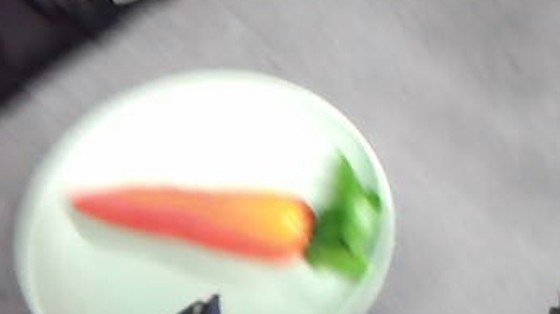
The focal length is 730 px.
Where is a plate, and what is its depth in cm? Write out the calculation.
Pixel: (100, 284)
Opposite edges: (29, 188), (387, 269)
Size in the image = √((387 − 29)² + (269 − 188)²) = 367 px
Real size ≈ 22.4 cm
Depth = focal length × real size ÷ size in the image = 730 × 22.4 ÷ 367 = 44.6 cm
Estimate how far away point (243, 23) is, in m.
0.518
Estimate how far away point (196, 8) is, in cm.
52.3
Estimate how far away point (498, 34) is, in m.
0.520
